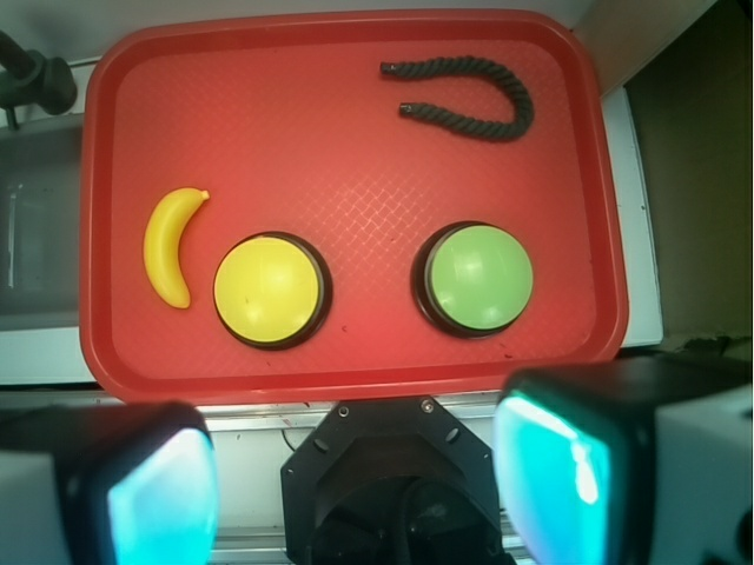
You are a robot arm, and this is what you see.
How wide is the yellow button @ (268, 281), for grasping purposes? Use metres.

approximately 0.072 m

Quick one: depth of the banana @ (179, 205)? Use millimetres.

approximately 279 mm

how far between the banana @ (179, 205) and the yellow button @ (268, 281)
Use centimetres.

approximately 9.1 cm

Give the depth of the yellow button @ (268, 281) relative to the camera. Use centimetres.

approximately 26.0 cm

